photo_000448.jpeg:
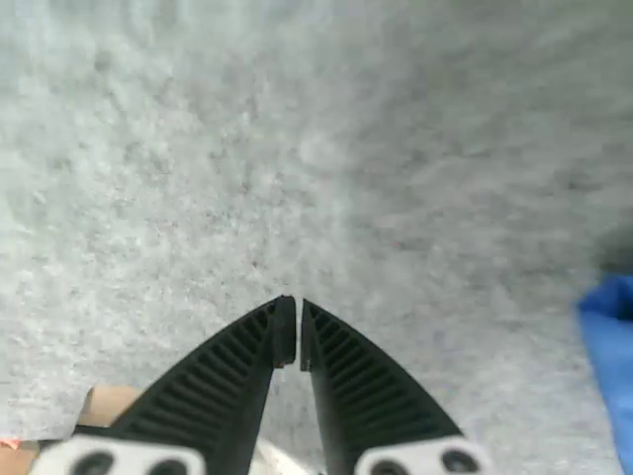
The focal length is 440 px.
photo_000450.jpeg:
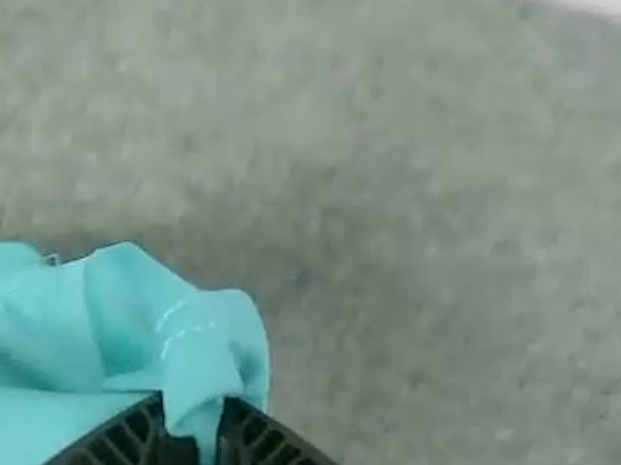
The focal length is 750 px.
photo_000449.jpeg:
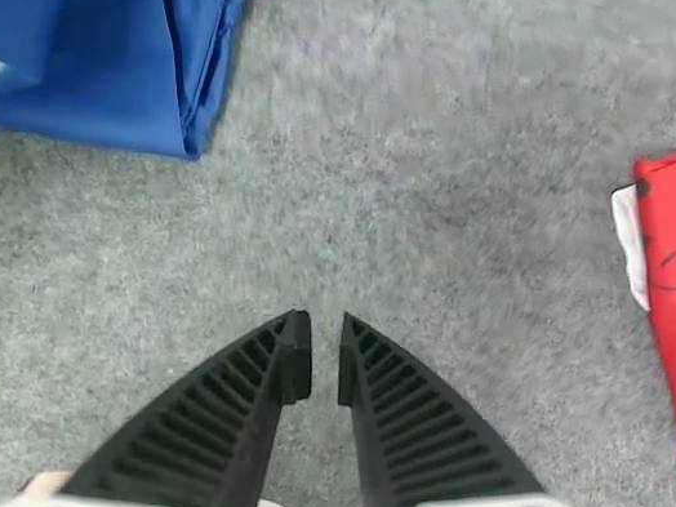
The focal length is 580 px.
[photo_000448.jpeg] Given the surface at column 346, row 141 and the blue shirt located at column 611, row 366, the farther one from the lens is the blue shirt located at column 611, row 366.
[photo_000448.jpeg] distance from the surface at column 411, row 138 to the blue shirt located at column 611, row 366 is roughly 11 cm
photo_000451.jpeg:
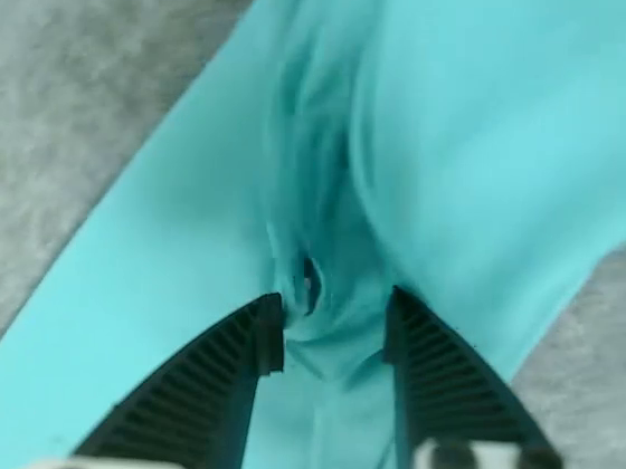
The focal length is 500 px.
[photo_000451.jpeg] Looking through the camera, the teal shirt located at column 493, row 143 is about 12 cm away.
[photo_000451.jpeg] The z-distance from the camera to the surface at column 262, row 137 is 14 cm.
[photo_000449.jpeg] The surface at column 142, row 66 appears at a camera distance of 24 cm.
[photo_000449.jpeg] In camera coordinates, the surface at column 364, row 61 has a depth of 26 cm.
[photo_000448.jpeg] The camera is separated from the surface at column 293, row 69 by 12 cm.
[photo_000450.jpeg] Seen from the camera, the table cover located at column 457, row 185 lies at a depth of 43 cm.
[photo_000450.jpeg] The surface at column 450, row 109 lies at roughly 44 cm from the camera.
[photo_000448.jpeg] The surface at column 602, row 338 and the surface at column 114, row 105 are 18 cm apart.
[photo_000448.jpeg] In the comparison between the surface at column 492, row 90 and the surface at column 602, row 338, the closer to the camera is the surface at column 492, row 90.
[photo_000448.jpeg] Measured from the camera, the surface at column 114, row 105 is 14 cm away.
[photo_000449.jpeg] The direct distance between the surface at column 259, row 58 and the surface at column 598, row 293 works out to 19 cm.
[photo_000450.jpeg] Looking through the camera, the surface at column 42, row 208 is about 34 cm away.
